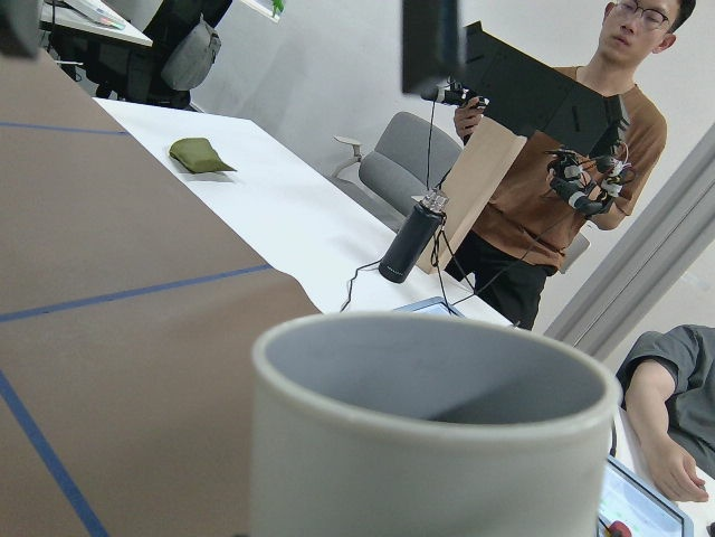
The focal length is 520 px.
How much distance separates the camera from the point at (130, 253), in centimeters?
65.9 centimeters
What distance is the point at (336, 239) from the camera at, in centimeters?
123.3 centimeters
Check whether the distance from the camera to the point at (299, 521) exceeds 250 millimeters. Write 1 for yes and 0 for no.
0
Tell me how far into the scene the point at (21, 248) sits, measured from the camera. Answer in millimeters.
576 millimeters
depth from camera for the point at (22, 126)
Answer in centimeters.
79.6 centimeters
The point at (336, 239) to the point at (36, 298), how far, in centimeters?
76.3 centimeters
